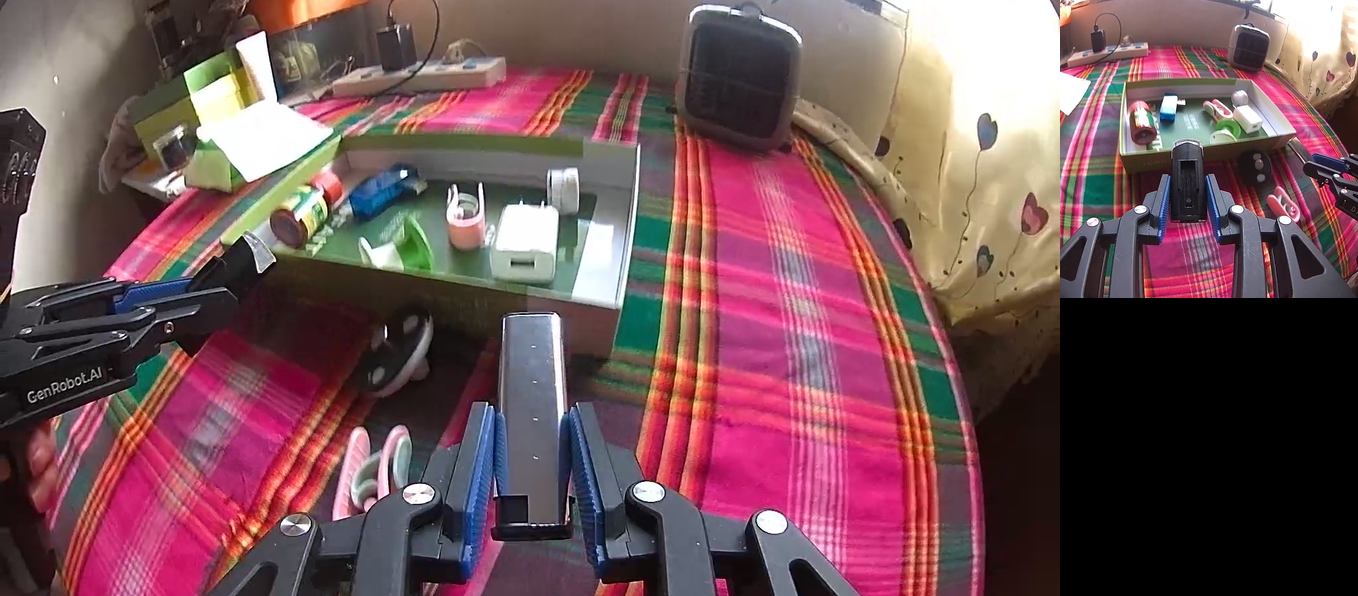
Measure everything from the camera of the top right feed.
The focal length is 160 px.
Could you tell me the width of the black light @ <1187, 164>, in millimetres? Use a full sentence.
The width across the black light @ <1187, 164> works out to 24 mm.
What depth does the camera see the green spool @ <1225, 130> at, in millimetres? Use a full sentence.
The green spool @ <1225, 130> has a depth from the camera of 194 mm.
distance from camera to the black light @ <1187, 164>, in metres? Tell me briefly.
The black light @ <1187, 164> sits 0.116 m from the camera.
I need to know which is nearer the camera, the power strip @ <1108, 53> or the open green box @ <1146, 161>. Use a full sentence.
Of the open green box @ <1146, 161> and the power strip @ <1108, 53>, the one nearer the lens is the open green box.
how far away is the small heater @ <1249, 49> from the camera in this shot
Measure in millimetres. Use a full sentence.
Along the camera's viewing axis, the small heater @ <1249, 49> is 373 mm out.
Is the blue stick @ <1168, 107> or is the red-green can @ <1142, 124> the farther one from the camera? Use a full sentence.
Comparing the blue stick @ <1168, 107> with the red-green can @ <1142, 124>, the object at greater depth is the blue stick.
